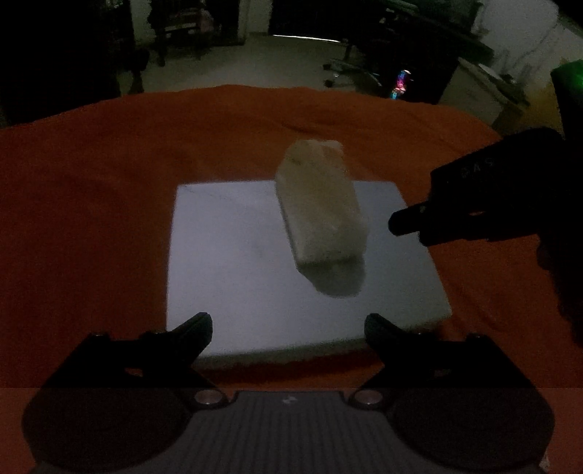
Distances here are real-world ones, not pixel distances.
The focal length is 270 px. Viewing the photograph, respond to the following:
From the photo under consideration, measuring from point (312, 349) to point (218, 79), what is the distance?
6.593 feet

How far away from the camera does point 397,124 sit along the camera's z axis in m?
0.591

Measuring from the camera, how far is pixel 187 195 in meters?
0.362

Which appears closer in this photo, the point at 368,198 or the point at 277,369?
the point at 277,369

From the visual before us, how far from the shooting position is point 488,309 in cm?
35.7

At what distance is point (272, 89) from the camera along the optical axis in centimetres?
60.4

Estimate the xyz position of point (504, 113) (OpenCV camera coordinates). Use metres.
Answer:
(0.790, -0.500, 0.669)

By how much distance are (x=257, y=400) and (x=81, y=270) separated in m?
0.392

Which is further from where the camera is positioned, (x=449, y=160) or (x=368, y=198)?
(x=449, y=160)

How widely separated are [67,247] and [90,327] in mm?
148

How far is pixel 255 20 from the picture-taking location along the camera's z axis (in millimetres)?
2091

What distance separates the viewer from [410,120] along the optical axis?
24.09 inches

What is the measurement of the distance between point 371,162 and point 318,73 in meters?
1.773

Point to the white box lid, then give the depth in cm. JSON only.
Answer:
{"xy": [254, 269], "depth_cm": 31.5}

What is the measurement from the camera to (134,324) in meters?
0.290

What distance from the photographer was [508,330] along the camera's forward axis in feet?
1.106

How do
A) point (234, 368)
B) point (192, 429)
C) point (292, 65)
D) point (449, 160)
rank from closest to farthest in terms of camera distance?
point (192, 429), point (234, 368), point (449, 160), point (292, 65)

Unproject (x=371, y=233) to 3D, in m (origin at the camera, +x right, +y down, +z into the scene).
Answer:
(0.111, -0.022, 0.362)
